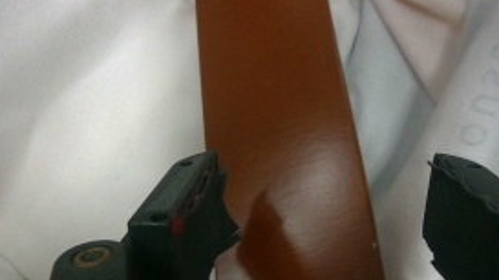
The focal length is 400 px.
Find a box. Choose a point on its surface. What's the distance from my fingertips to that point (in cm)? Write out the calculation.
Where the fingertips would meet: at (324, 177), depth: about 11.2 cm
Box: at (286, 134), depth: about 12.6 cm
Ahead = object depth - fingertip depth = 12.6 - 11.2 = 1.4 cm
Right of the fingertips: about -1.1 cm
Down from the fingertips: about -1.3 cm
Distance = sqrt(ahead^2 + right^2 + down^2) = sqrt(1.4^2 + (-1.1)^2 + (-1.3)^2) = 2.2 cm
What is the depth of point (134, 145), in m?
0.197
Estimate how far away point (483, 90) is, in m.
0.148
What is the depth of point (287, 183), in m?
0.121
